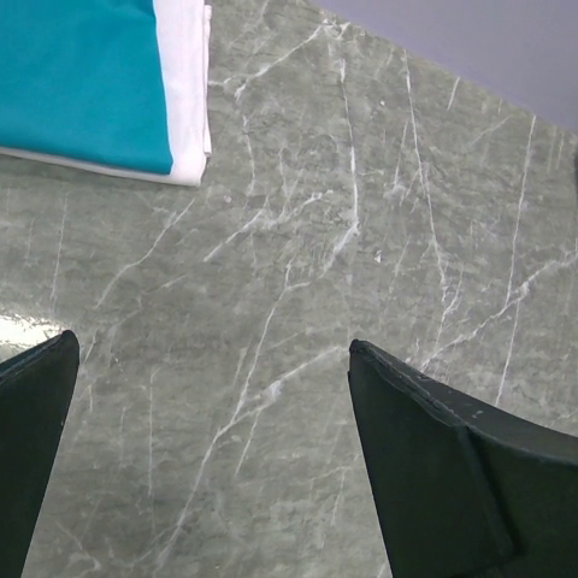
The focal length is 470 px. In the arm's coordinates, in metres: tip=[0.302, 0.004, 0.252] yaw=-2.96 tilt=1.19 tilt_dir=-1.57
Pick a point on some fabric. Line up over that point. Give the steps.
Fabric: at (48, 81)
Spot straight below the gripper: (98, 389)
Gap right in the image ≈ -0.063 m
Gap up in the image ≈ 0.223 m
Image right, in the arm's axes = (cos(yaw), sin(yaw)) = (cos(-2.96), sin(-2.96)) = (-0.984, -0.181)
Image up, in the arm's axes = (-sin(yaw), cos(yaw)) = (0.181, -0.984)
Move = gap right * image right + gap up * image up = -0.063 * (-0.984, -0.181) + 0.223 * (0.181, -0.984) = (0.102, -0.208) m
Target = tip + move = (0.302, 0.004) + (0.102, -0.208) = (0.404, -0.204) m
Length of the move = sqrt(0.102^2 + (-0.208)^2) = 0.232 m
Already lined up (within 0.02 m)? 0.232 >= 0.02, so no
